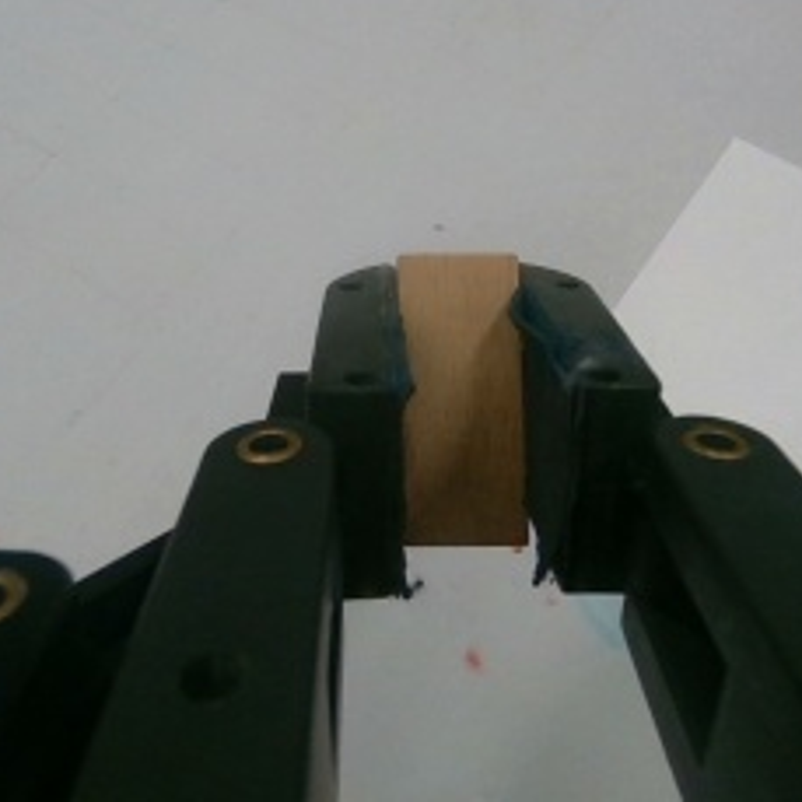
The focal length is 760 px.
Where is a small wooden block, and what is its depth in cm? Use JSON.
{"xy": [460, 418], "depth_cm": 10.3}
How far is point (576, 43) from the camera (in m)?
0.260
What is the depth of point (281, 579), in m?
0.061
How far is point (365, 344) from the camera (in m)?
0.092
